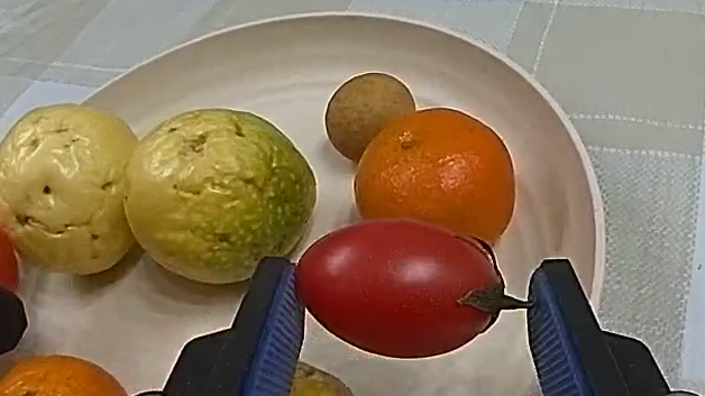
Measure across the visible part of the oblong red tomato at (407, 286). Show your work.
True span ~ 2.4 cm
Opposite edges: (407, 220), (407, 359)
Apparent span = 359 - 220 = 139 px
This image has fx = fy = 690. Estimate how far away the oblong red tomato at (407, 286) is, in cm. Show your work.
Distance = focal length * true span / apparent span = 690 * 2.4 / 139 = 11.9 cm
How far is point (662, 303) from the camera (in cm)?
16.7
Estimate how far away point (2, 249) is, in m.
0.166
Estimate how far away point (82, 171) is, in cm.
17.8
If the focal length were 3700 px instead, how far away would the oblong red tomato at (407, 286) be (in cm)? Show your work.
Distance = focal length * true span / apparent span = 3700 * 2.4 / 139 = 63.9 cm
